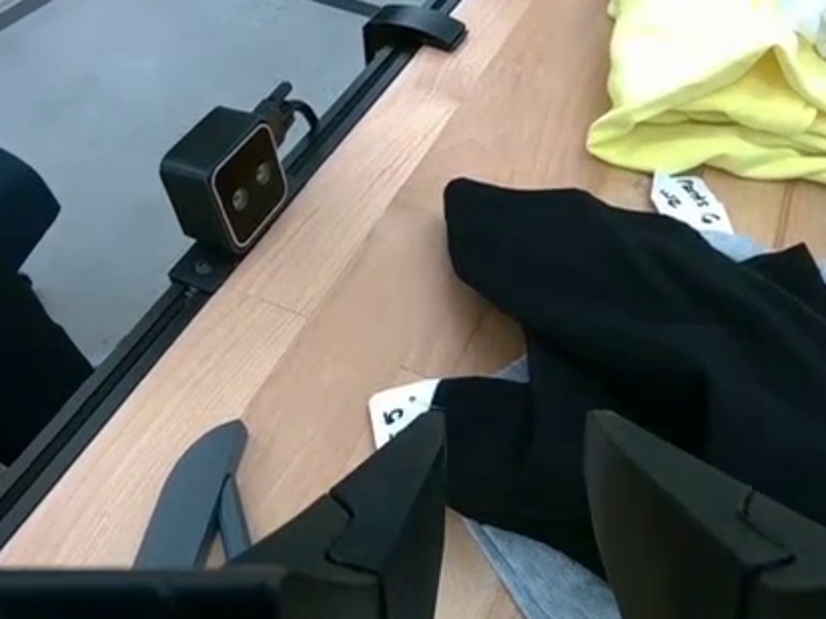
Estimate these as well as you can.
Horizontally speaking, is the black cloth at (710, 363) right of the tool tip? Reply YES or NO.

YES.

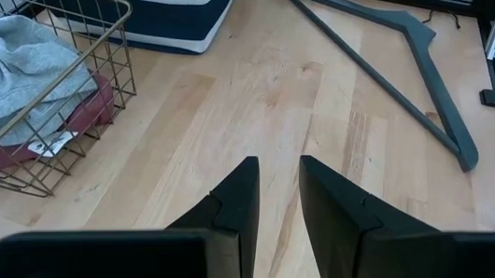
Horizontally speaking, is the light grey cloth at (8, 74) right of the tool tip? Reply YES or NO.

NO.

